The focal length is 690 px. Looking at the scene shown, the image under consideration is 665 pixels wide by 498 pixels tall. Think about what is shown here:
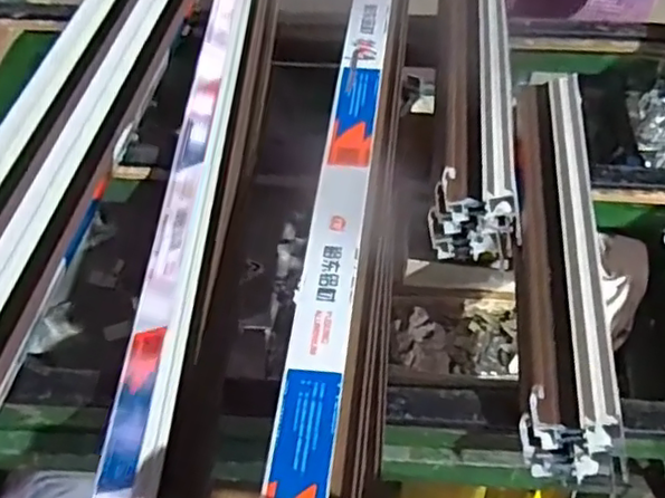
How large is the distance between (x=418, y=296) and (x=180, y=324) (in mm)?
350

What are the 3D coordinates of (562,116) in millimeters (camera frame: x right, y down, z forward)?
(281, -158, 841)

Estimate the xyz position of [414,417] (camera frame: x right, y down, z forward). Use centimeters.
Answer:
(8.0, 16.4, 64.7)

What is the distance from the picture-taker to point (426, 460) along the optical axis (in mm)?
761

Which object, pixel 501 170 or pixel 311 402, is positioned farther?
pixel 501 170

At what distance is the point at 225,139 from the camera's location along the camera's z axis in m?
0.85

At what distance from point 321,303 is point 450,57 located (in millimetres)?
466

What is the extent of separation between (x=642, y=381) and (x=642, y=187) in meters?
0.26

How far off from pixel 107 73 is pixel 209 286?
1.297 feet

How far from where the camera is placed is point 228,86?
0.91 meters

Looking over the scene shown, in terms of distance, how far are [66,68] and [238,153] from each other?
0.28m

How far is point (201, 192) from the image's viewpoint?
763 millimetres

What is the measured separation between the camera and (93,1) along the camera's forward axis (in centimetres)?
105.4

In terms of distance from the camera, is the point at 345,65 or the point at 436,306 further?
the point at 436,306

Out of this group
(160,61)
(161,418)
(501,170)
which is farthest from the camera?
(160,61)

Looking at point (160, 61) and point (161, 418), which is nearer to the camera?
point (161, 418)

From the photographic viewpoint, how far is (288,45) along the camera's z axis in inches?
44.36

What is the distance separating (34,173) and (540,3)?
41.20 inches

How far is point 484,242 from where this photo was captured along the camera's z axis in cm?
76.0

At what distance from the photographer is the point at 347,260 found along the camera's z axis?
58.6cm

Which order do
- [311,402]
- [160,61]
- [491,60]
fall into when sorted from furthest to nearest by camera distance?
[160,61] → [491,60] → [311,402]

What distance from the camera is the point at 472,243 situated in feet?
2.51

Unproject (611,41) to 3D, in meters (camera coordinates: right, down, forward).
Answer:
(0.428, -0.311, 1.063)
